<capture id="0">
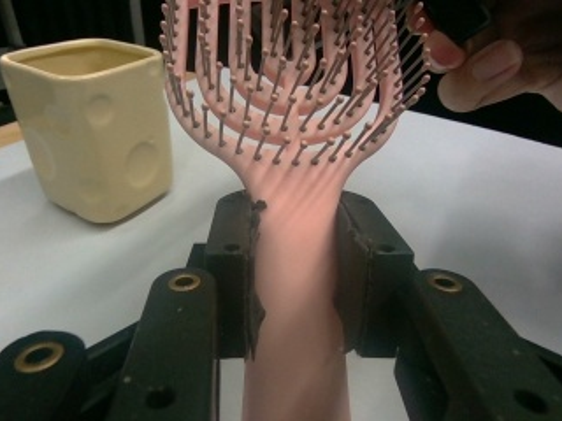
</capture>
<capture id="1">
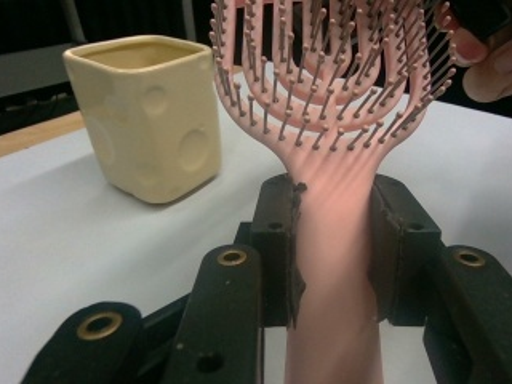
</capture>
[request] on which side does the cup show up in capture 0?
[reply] left
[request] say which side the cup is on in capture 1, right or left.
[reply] left
